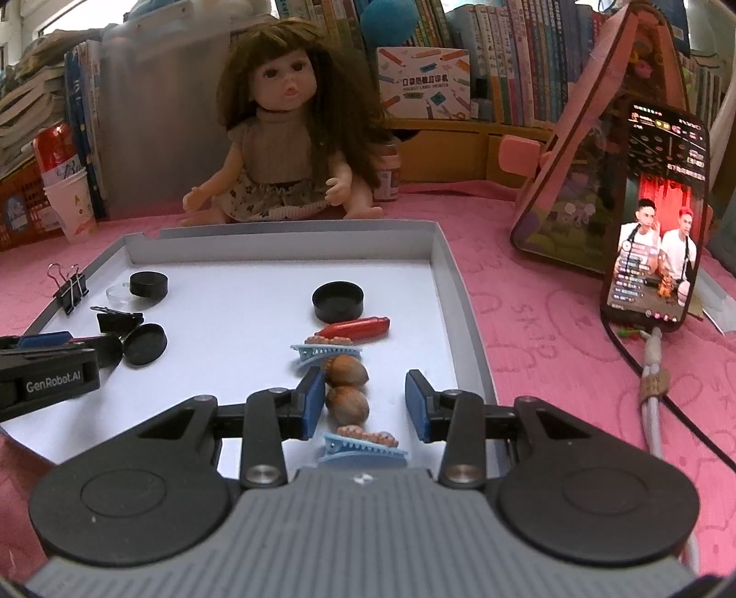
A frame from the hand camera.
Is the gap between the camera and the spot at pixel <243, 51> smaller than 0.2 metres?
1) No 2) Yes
1
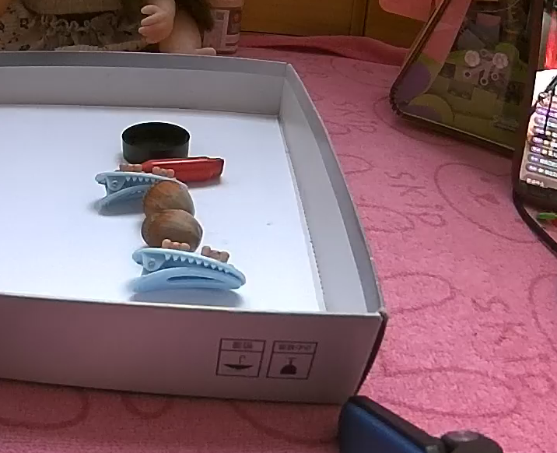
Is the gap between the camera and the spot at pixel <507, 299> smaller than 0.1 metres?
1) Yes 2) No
2
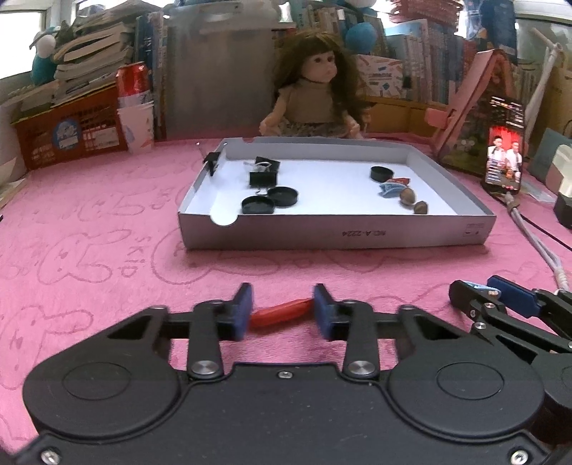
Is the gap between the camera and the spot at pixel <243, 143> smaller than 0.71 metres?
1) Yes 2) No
1
